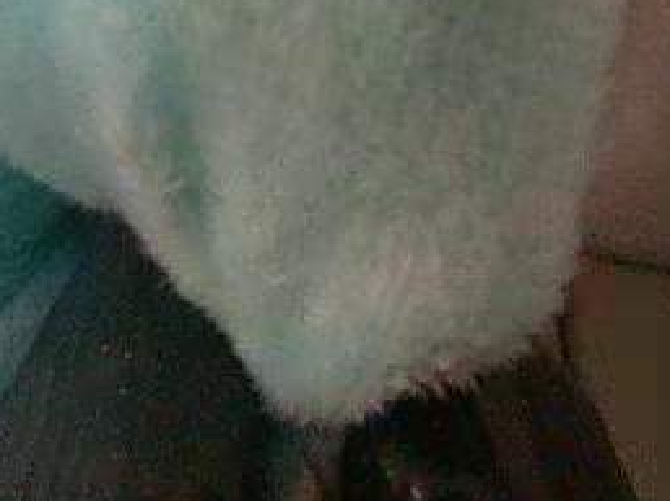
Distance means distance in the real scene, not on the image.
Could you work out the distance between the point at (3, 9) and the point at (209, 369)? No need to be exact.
26 mm
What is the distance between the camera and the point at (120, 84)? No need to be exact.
59 mm
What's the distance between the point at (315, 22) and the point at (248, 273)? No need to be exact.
17 mm
